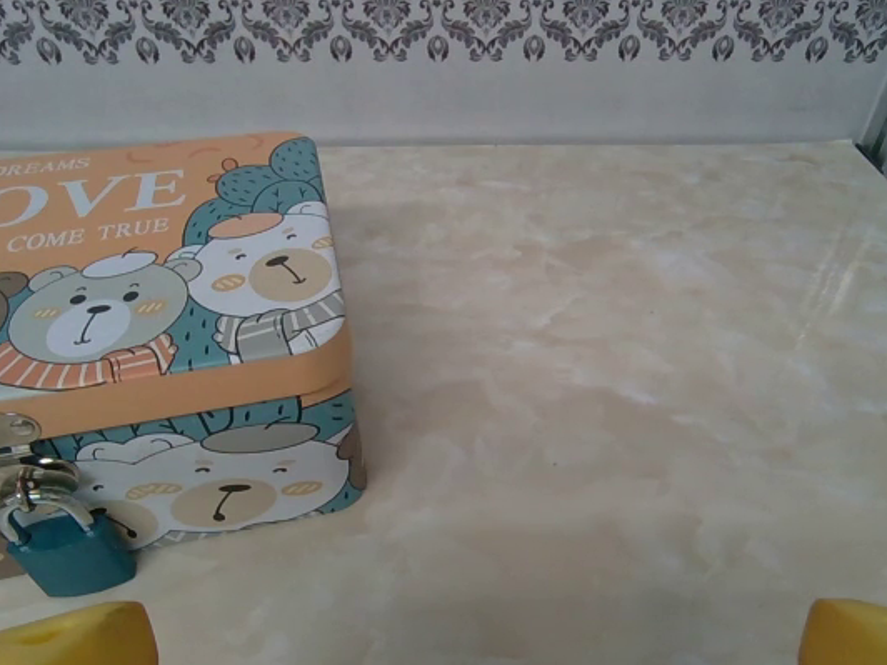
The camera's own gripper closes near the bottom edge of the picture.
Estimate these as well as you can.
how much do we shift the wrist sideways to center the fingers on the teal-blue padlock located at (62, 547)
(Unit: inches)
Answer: left: 4.4 inches
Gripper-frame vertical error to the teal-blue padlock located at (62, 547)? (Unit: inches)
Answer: down: 1.7 inches
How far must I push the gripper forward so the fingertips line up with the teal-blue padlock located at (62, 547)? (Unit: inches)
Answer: approximately 2.8 inches
